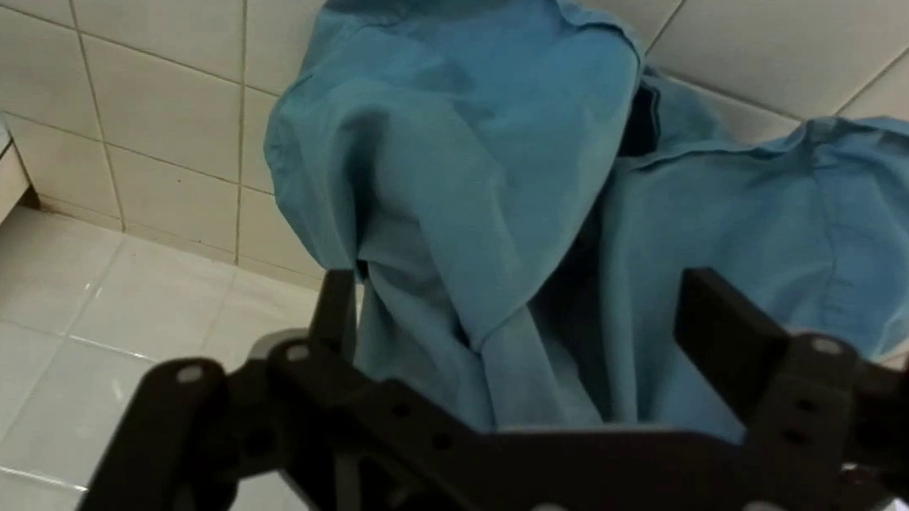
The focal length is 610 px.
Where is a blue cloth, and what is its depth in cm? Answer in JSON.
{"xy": [461, 145], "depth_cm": 23.2}
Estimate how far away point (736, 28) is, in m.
0.306
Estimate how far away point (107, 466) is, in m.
0.086
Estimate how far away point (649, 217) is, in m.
0.249
